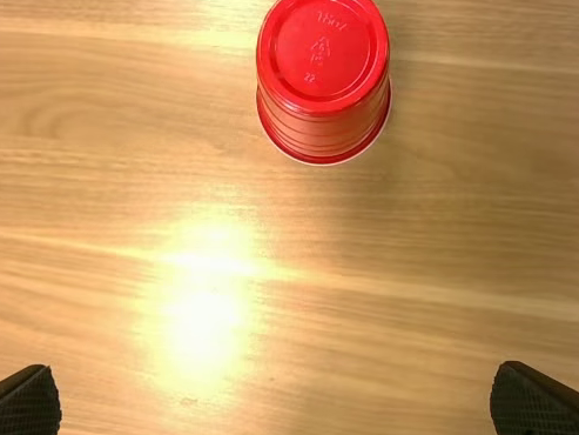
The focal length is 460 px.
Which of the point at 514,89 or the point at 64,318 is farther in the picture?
the point at 64,318

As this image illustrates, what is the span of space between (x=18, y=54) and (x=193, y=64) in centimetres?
13.8

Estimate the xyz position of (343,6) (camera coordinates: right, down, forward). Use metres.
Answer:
(0.025, -0.098, 0.218)

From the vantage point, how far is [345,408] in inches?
13.51

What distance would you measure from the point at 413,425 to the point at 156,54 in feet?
1.10

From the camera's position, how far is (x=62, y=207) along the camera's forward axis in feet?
1.15

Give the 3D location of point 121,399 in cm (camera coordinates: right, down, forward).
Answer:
(-13.5, 14.6, 35.6)

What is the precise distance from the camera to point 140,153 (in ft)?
1.13

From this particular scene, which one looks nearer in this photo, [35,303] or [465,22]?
[465,22]

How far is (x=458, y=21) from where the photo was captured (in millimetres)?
322

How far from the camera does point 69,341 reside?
0.36 metres

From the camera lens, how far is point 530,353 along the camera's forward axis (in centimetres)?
33.0

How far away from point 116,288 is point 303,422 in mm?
178

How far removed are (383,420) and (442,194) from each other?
0.568 ft

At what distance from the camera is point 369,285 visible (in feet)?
1.10

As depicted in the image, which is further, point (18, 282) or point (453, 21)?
point (18, 282)

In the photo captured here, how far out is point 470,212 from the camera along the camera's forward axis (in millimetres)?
329

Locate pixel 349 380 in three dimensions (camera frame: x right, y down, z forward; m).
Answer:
(0.045, 0.122, 0.342)

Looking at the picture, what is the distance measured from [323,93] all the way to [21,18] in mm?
267

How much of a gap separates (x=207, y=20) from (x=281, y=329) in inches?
9.17

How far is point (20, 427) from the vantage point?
0.07 m
